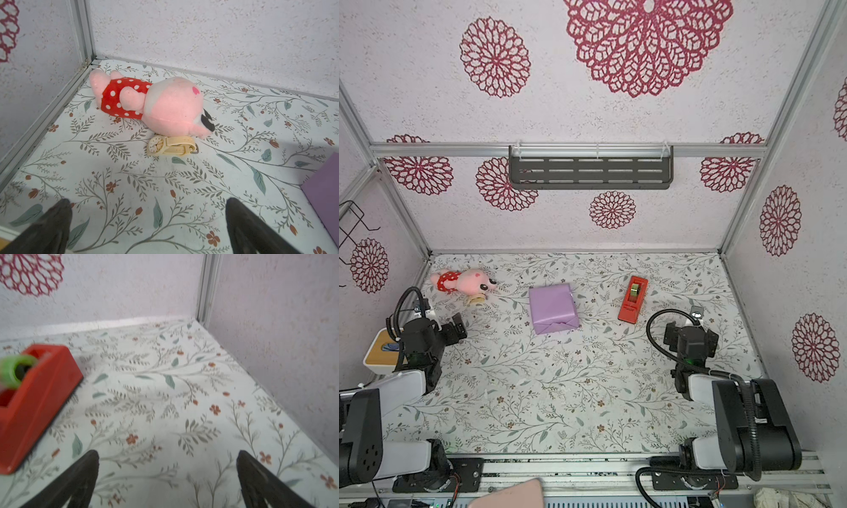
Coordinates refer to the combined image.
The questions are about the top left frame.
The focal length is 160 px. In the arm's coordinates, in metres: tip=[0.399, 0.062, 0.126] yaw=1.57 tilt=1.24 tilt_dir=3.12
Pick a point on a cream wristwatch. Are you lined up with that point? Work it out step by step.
Cream wristwatch: at (170, 144)
Going straight down, the gripper lands at: (143, 245)
Error right in the picture ≈ 0.037 m
Error up in the picture ≈ 0.110 m
Picture right, in the arm's axes = (cos(yaw), sin(yaw)) = (cos(1.57), sin(1.57)) = (0.001, 1.000)
Picture up, in the arm's axes = (-sin(yaw), cos(yaw)) = (-1.000, 0.001)
Move = error right × picture right + error up × picture up = 0.037 × (0.001, 1.000) + 0.110 × (-1.000, 0.001) = (-0.110, 0.037) m
Goal = tip + move = (0.399, 0.062) + (-0.110, 0.037) = (0.289, 0.099) m
Distance to move = √((-0.110)² + 0.037²) = 0.116 m
Lined up (within 0.02 m)? 0.116 ≥ 0.02, so no
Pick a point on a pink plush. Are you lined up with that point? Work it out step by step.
Pink plush: at (158, 102)
Going straight down, the gripper lands at: (143, 245)
Error right in the picture ≈ 0.015 m
Error up in the picture ≈ 0.135 m
Picture right, in the arm's axes = (cos(yaw), sin(yaw)) = (cos(1.57), sin(1.57)) = (0.001, 1.000)
Picture up, in the arm's axes = (-sin(yaw), cos(yaw)) = (-1.000, 0.001)
Move = error right × picture right + error up × picture up = 0.015 × (0.001, 1.000) + 0.135 × (-1.000, 0.001) = (-0.135, 0.015) m
Goal = tip + move = (0.399, 0.062) + (-0.135, 0.015) = (0.264, 0.077) m
Distance to move = √((-0.135)² + 0.015²) = 0.136 m
Lined up (within 0.02 m)? 0.136 ≥ 0.02, so no
